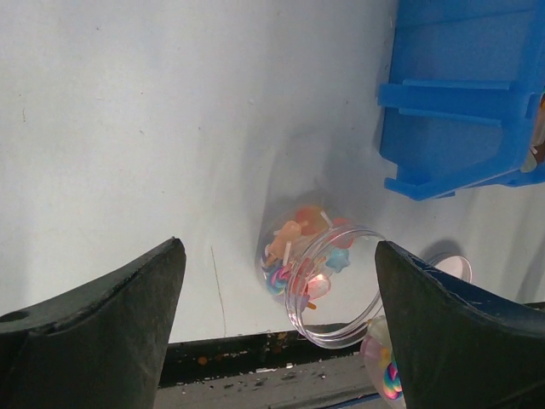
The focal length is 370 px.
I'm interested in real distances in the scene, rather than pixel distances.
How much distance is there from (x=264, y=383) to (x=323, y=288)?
0.10m

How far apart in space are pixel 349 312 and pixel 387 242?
21.3 centimetres

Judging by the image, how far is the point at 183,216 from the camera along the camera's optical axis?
23.3 centimetres

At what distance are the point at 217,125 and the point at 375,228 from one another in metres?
0.17

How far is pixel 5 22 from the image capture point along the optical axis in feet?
0.55

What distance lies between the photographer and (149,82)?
201mm

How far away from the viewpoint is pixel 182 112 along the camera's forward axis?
214 mm

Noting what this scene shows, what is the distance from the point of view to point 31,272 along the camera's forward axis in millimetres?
204

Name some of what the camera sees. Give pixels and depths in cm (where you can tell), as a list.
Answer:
- white lid [455,267]
- clear jar [320,273]
- blue bin [465,94]: 20.0 cm

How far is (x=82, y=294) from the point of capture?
9.3 centimetres

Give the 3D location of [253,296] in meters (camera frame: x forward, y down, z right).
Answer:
(0.276, 0.070, -0.014)

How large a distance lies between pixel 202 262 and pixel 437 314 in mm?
183

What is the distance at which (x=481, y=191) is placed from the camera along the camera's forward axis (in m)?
0.37

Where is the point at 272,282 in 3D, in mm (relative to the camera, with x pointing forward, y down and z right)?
(255, 54, 0)

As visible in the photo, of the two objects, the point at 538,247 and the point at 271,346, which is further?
the point at 538,247

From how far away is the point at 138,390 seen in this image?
10.4 cm

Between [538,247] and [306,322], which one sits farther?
[538,247]

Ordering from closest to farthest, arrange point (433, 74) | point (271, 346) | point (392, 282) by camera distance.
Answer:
point (392, 282) → point (433, 74) → point (271, 346)
